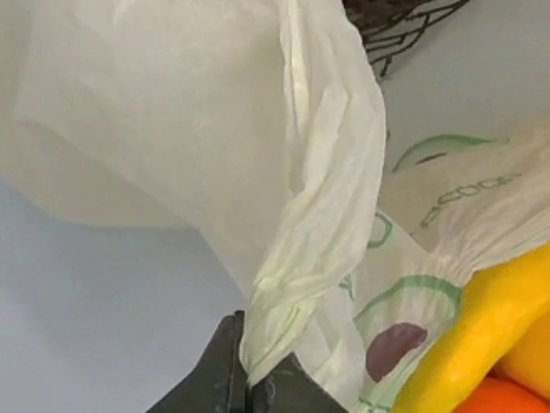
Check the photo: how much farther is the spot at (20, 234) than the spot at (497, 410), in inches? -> ~2 inches
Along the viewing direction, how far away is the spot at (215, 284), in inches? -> ~14 inches
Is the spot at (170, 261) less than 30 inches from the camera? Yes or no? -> yes
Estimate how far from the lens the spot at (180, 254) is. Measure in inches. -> ~14 inches
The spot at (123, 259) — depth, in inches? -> ~14 inches
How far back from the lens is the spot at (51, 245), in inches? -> ~14 inches
